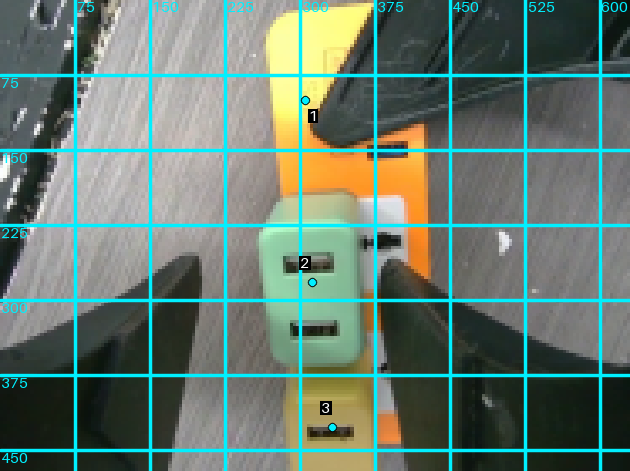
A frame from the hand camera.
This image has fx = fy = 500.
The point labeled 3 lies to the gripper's right.
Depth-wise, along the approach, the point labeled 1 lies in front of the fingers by 55 mm.
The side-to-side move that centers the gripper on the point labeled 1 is 6 mm right.
